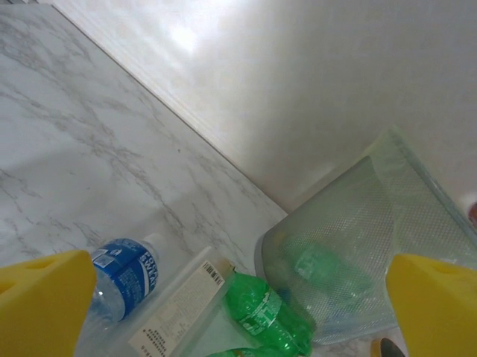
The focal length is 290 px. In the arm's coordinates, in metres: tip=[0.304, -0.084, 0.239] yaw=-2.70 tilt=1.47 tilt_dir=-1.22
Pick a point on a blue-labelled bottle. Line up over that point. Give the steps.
Blue-labelled bottle: at (126, 271)
Where the gripper would land: below the picture
Offset right in the picture ≈ 0.020 m
Offset up in the picture ≈ 0.088 m
Picture right, in the arm's axes = (cos(yaw), sin(yaw)) = (cos(-2.70), sin(-2.70)) = (-0.904, -0.427)
Picture up, in the arm's axes = (-sin(yaw), cos(yaw)) = (0.427, -0.904)
Move = offset right × picture right + offset up × picture up = 0.020 × (-0.904, -0.427) + 0.088 × (0.427, -0.904) = (0.019, -0.088) m
Target = tip + move = (0.304, -0.084) + (0.019, -0.088) = (0.323, -0.172) m
Length of the move = √(0.019² + (-0.088)²) = 0.090 m
Already lined up (within 0.02 m)? 0.090 ≥ 0.02, so no
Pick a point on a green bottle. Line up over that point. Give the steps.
Green bottle: at (261, 312)
Where the gripper would land: below the picture
Offset right in the picture ≈ 0.200 m
Offset up in the picture ≈ 0.124 m
Picture right, in the arm's axes = (cos(yaw), sin(yaw)) = (cos(-2.70), sin(-2.70)) = (-0.904, -0.427)
Picture up, in the arm's axes = (-sin(yaw), cos(yaw)) = (0.427, -0.904)
Move = offset right × picture right + offset up × picture up = 0.200 × (-0.904, -0.427) + 0.124 × (0.427, -0.904) = (-0.128, -0.197) m
Target = tip + move = (0.304, -0.084) + (-0.128, -0.197) = (0.176, -0.281) m
Length of the move = √((-0.128)² + (-0.197)²) = 0.235 m
Already lined up (within 0.02 m)? 0.235 ≥ 0.02, so no
